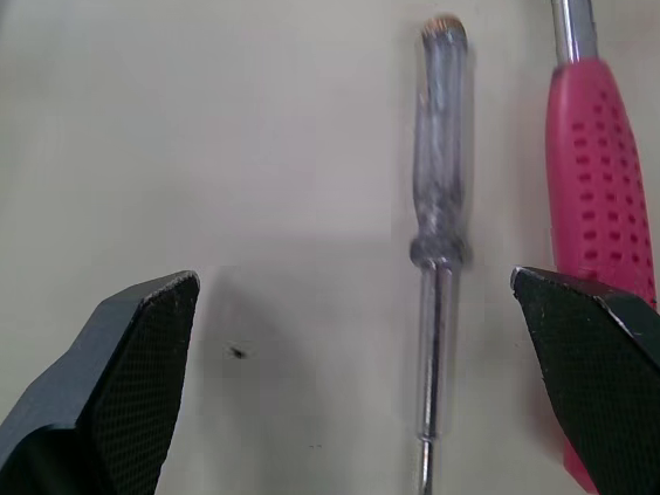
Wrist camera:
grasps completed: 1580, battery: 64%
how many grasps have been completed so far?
1580 grasps have been completed.
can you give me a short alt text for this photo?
A clear-handled screwdriver and a pink-handled tool lie on a pale surface between two dark gripper fingers.
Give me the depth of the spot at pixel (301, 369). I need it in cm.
The spot at pixel (301, 369) sits about 9.9 cm away.
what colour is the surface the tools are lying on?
off-white or light grey
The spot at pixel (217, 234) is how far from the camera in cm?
Maybe 10.7 cm.
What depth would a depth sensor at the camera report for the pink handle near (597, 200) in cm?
Looks like 10.1 cm.
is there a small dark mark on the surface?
yes, there is
